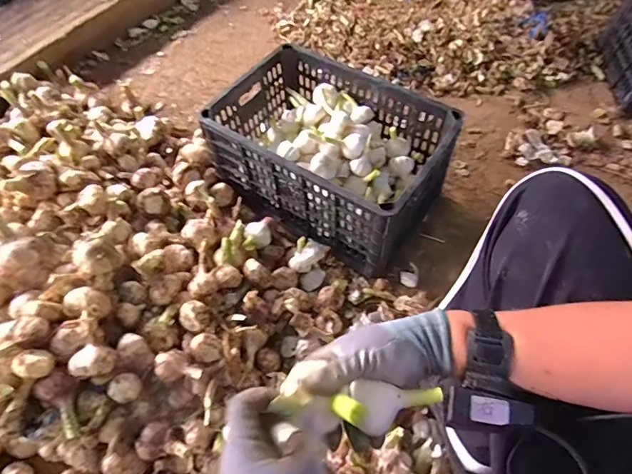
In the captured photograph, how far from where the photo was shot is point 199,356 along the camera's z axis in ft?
2.20

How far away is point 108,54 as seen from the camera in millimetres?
1417

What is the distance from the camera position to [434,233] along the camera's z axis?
37.14 inches

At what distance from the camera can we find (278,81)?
1011 millimetres

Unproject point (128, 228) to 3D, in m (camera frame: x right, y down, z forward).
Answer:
(-0.362, -0.016, 0.823)

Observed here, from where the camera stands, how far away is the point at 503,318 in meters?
0.39

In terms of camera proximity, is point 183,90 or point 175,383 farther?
point 183,90

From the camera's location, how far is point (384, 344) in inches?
15.06

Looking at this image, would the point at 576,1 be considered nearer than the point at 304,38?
No

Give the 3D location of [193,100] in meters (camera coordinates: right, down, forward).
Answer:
(-0.359, -0.401, 1.255)

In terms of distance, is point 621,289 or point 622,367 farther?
point 621,289

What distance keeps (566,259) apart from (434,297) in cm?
45.2

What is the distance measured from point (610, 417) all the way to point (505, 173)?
2.553 ft

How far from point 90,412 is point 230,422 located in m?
0.43

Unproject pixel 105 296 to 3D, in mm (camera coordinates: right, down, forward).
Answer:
(-337, 95, 683)

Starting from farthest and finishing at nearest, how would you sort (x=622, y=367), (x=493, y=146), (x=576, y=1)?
(x=576, y=1), (x=493, y=146), (x=622, y=367)

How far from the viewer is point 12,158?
0.95m

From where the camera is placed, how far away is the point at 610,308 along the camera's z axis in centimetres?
36.6

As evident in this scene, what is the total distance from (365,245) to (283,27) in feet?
3.30

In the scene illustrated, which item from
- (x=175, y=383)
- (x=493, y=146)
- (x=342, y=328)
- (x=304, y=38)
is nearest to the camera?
(x=175, y=383)

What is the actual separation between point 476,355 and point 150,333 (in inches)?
20.08

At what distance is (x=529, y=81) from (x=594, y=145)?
26.0 cm

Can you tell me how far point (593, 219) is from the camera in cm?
42.0
